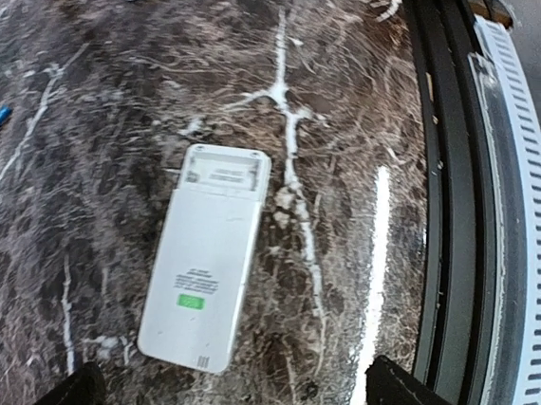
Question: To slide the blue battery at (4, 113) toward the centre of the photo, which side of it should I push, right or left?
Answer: Left

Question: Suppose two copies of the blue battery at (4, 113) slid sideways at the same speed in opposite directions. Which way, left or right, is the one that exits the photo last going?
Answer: Right

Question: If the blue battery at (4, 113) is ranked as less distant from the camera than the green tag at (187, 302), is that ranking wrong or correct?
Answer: Wrong

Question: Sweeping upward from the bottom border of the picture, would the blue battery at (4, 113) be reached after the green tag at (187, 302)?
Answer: Yes

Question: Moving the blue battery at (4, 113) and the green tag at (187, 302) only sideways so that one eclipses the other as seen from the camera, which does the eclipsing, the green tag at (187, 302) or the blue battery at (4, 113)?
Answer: The green tag

